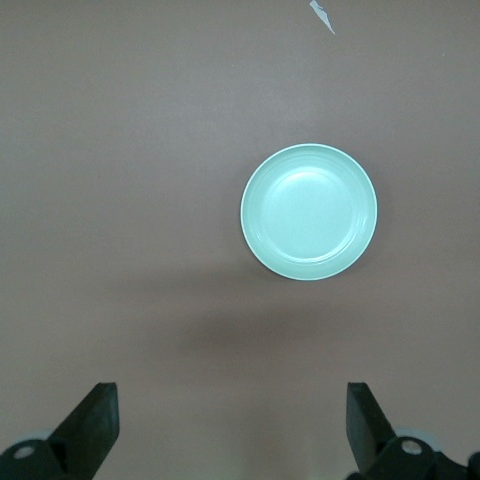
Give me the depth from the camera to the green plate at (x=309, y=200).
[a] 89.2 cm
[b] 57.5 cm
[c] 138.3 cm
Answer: [b]
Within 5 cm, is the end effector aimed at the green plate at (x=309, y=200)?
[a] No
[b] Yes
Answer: [a]
